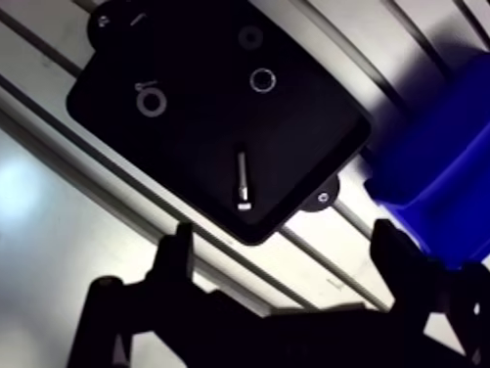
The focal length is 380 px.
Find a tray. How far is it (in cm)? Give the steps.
Location: (304, 117)
Edges: (156, 181), (274, 23)
Size in pixels = sqrt((274 - 156)^2 + (181 - 23)^2) = 197 px
Actual size ≈ 15.1 cm
Distance from the camera = focal length * actual size / size in pixels = 380 * 15.1 / 197 = 29.1 cm
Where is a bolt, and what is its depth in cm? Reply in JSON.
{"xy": [242, 181], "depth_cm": 29.6}
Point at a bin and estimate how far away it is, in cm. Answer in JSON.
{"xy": [461, 186], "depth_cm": 29.2}
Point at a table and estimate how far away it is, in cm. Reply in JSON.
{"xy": [11, 196], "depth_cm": 32.0}
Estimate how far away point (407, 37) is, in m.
0.25
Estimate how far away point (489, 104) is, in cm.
20.5
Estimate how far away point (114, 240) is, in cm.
33.3
